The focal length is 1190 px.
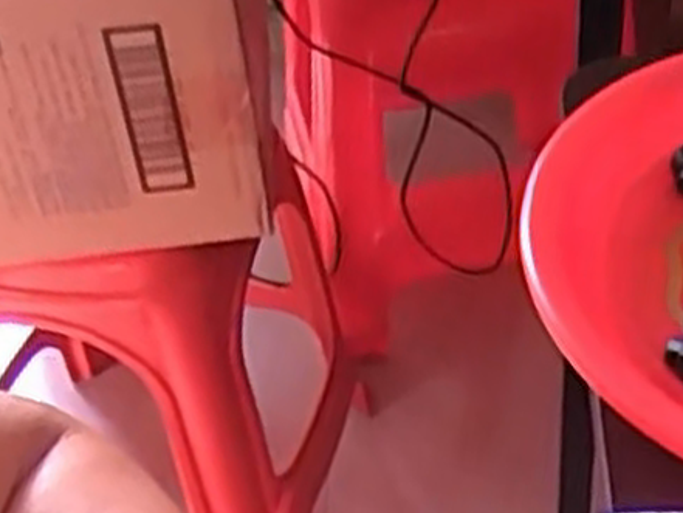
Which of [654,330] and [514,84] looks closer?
[654,330]

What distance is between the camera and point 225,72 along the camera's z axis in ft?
2.63

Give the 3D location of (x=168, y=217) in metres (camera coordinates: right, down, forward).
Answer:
(-0.122, -0.028, 0.874)

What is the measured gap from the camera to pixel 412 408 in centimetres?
130.1

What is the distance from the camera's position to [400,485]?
1276 millimetres

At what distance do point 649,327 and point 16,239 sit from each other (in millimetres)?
555

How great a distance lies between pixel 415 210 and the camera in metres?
1.23

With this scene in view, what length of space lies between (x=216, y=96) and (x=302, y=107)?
0.49m

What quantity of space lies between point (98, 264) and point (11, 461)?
0.57 metres

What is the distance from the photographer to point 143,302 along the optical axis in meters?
0.93

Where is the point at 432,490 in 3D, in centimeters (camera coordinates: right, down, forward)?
(9.7, 24.6, 125.6)

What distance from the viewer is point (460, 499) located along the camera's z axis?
48.71 inches

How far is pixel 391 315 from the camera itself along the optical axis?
1333 mm

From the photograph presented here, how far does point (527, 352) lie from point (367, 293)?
204 millimetres

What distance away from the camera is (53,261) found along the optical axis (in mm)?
890

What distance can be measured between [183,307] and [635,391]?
0.64m

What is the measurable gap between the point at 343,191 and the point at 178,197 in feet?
1.45

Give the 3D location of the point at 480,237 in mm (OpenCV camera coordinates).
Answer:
(142, -19, 1207)

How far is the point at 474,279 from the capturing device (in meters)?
1.23
